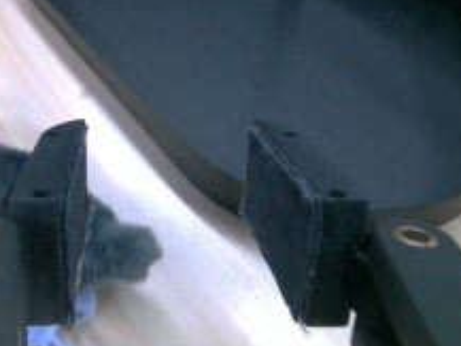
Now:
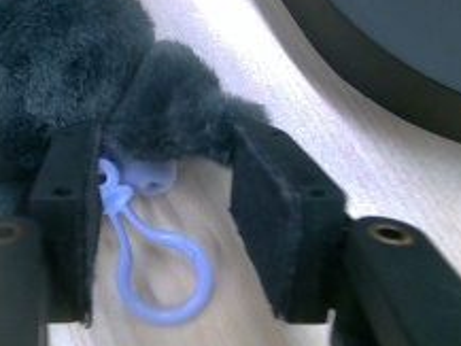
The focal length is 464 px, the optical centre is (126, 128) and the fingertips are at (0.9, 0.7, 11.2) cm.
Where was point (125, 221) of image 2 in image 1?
out of view
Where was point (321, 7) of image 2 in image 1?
[187, 149]
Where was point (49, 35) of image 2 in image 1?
out of view
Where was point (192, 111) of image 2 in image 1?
[95, 239]
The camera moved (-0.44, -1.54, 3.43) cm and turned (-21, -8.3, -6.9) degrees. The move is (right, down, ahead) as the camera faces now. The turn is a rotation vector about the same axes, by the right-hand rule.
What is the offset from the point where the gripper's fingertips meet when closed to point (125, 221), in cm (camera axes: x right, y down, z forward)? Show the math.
Same point in image 1: out of view, so can't triangulate
Depth by eye ≈ 14.9 cm
Right of the camera = (x - centre x) × depth / focal length = (125 - 126) × 14.9 / 464 = 0.0 cm
Down from the camera = (y - centre y) × depth / focal length = (221 - 128) × 14.9 / 464 = 3.0 cm
Offset = (right, down, depth) - fingertips = (0.0, 3.0, 14.9) - (0.9, 0.7, 11.2) = (-0.9, 2.3, 3.7) cm
Would closing now pinch that exact spot? no
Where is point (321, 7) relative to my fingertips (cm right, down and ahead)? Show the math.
Same point in image 1: (187, 149)
Lens distortion: small
Corrected for the turn = (187, 149) rotated by (21, 8.3, 6.9) degrees = (270, -16)
Parallax in x = 270 - 321 = -51 px
Pixels from centre = 270 - 126 = 144 px
Depth = (focal length × move right - pixels from centre × move ahead) / parallax = (464 × (-0.44) - 144 × 3.43) / (-51) = (-204.16 - 493.92) / (-51) = -698.08 / (-51) = 13.7 cm
Right of the camera = (x - centre x) × depth / focal length = (321 - 126) × 13.7 / 464 = 5.8 cm
Down from the camera = (y - centre y) × depth / focal length = (7 - 128) × 13.7 / 464 = -3.6 cm
Offset = (right, down, depth) - fingertips = (5.8, -3.6, 13.7) - (0.9, 0.7, 11.2) = (4.9, -4.3, 2.5) cm
Would closing now pinch that exact spot? no
